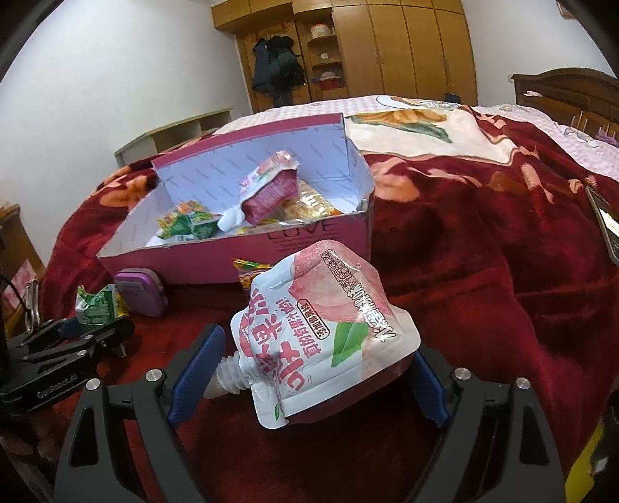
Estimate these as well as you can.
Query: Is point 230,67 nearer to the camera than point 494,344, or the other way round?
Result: point 494,344
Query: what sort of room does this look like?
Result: it looks like a bedroom with wooden cupboards at the back.
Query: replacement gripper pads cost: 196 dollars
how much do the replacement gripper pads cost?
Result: the replacement gripper pads cost 196 dollars.
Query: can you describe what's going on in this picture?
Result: a black gripper with blue pads is around a pink and white pouch with a spout, above a bed covered with a dark red patterned blanket. behind it is an open box holding colourful wrapped packets. wooden cupboards and a hanging dark garment are in the background.
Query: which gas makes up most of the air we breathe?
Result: nitrogen
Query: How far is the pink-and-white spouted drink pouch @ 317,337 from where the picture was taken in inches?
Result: about 3.3 inches
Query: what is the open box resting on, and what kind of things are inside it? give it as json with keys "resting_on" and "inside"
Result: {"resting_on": "dark red blanket", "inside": "wrapped snacks or candy packets"}
